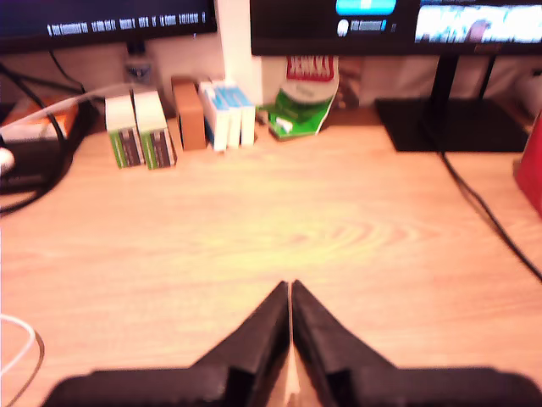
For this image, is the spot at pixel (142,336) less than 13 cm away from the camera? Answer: No.
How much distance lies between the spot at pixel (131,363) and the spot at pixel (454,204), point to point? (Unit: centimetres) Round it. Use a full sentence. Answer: In the real scene, the spot at pixel (131,363) and the spot at pixel (454,204) are separated by 32 cm, point to point.
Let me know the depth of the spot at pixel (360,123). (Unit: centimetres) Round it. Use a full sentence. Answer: The camera sees the spot at pixel (360,123) at a depth of 56 cm.
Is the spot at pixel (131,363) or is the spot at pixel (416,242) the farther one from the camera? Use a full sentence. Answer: In terms of distance to the camera, between the spot at pixel (131,363) and the spot at pixel (416,242) the larger belongs to the spot at pixel (416,242).
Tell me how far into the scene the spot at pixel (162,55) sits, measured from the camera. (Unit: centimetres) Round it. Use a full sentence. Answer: The z-distance from the camera to the spot at pixel (162,55) is 56 cm.
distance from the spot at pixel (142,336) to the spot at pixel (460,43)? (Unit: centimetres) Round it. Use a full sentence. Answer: The segment joining the spot at pixel (142,336) and the spot at pixel (460,43) has a length of 45 cm.
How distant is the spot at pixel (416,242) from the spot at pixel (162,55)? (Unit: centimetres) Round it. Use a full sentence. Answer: Measured in 3D, the distance from the spot at pixel (162,55) to the spot at pixel (416,242) is 44 cm.
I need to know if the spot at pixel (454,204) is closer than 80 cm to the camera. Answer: Yes.
